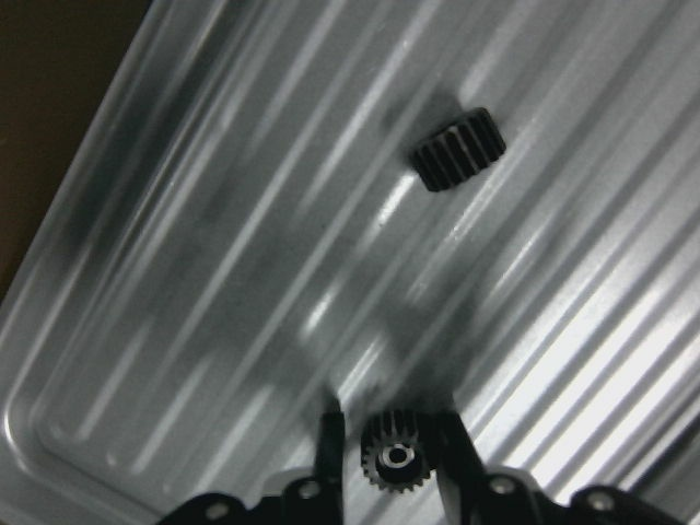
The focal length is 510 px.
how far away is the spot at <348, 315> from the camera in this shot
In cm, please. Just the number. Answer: 14.6
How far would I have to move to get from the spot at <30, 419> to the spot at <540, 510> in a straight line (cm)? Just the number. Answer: 14.9
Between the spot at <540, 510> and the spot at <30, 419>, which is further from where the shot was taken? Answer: spot at <30, 419>
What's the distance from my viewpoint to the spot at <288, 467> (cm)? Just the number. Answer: 15.9
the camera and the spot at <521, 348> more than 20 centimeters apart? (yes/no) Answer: No
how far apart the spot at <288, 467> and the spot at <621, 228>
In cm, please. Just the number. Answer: 12.0
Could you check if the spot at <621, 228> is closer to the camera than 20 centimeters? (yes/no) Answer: Yes
